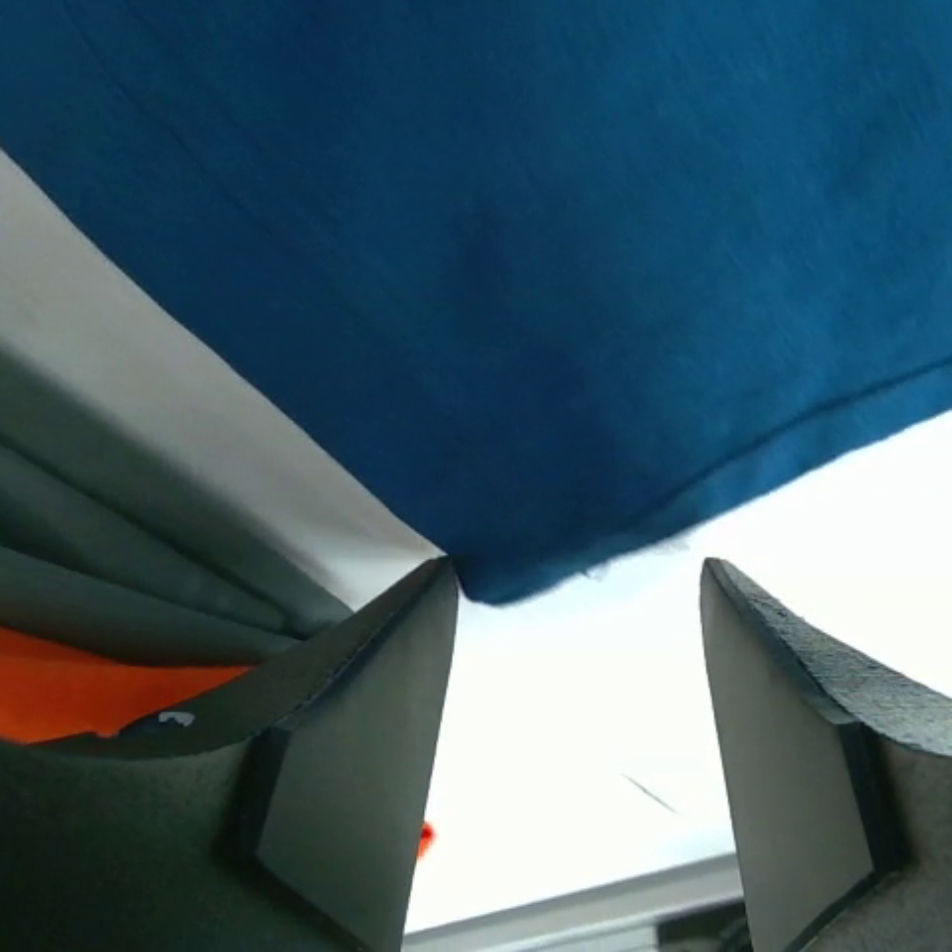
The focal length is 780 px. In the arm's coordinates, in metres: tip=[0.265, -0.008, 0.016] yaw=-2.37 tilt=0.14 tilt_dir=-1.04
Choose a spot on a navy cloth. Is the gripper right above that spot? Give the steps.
Navy cloth: at (586, 268)
Going straight down, the gripper lands at: (574, 571)
Error right in the picture ≈ 0.003 m
Error up in the picture ≈ 0.062 m
Picture right, in the arm's axes = (cos(yaw), sin(yaw)) = (cos(-2.37), sin(-2.37)) = (-0.717, -0.697)
Picture up, in the arm's axes = (-sin(yaw), cos(yaw)) = (0.697, -0.717)
Move = error right * picture right + error up * picture up = 0.003 * (-0.717, -0.697) + 0.062 * (0.697, -0.717) = (0.041, -0.047) m
Target = tip + move = (0.265, -0.008) + (0.041, -0.047) = (0.306, -0.055) m
Distance to move = sqrt(0.041^2 + (-0.047)^2) = 0.062 m
Lined up (within 0.02 m)? 0.062 >= 0.02, so no
